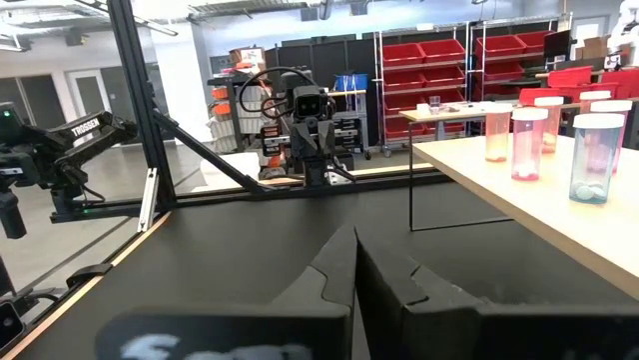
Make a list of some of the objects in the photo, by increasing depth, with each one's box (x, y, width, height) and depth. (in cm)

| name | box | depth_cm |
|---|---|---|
| clear drinking glass | [569, 113, 55, 91] | 21.5 |
| clear drinking glass | [591, 100, 42, 74] | 27.4 |
| clear drinking glass | [511, 108, 37, 73] | 27.7 |
| clear drinking glass | [485, 104, 27, 58] | 34.4 |
| clear drinking glass | [534, 97, 30, 56] | 35.6 |
| red storage bin | [548, 66, 44, 21] | 251.8 |
| red storage bin | [519, 88, 43, 18] | 259.4 |
| black monitor | [544, 30, 28, 28] | 400.5 |
| red storage bin | [515, 31, 39, 22] | 436.4 |
| red storage bin | [475, 35, 51, 23] | 440.2 |
| red storage bin | [418, 39, 47, 24] | 440.6 |
| red storage bin | [382, 43, 42, 24] | 441.9 |
| red storage bin | [484, 62, 40, 20] | 445.3 |
| red storage bin | [423, 67, 41, 20] | 447.3 |
| red storage bin | [384, 71, 41, 21] | 448.2 |
| red storage bin | [384, 95, 42, 20] | 456.1 |
| red storage bin | [385, 118, 39, 21] | 461.8 |

